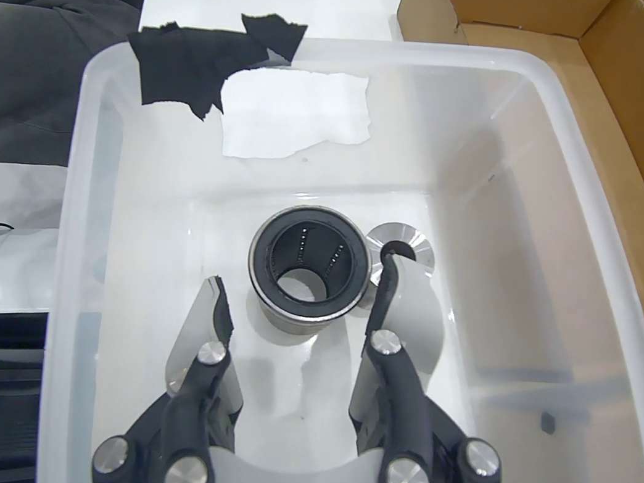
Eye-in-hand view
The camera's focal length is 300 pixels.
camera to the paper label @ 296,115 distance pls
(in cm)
14.3 centimeters
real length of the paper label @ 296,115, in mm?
70 millimeters
